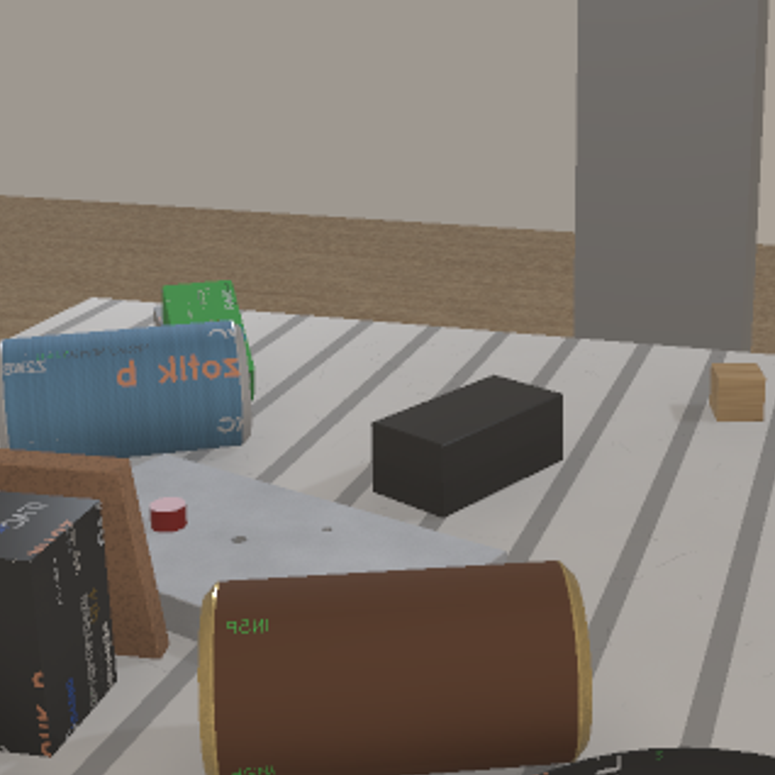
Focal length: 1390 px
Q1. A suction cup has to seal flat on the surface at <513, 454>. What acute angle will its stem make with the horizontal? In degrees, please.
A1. 0

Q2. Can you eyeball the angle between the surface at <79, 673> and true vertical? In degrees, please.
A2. 0

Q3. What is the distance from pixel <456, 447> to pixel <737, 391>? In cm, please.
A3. 19.0

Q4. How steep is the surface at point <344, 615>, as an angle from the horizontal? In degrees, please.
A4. 25

